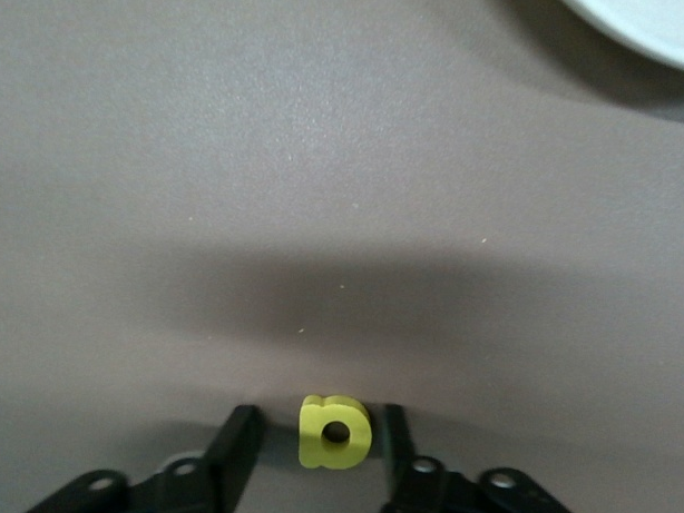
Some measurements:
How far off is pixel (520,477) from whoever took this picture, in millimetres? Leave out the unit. 105
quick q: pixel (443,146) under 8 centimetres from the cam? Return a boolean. False
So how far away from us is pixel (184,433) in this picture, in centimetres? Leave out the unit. 16
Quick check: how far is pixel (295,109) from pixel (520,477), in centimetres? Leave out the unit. 12
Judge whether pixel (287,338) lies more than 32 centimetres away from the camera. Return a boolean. False
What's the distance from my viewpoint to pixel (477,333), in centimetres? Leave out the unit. 15
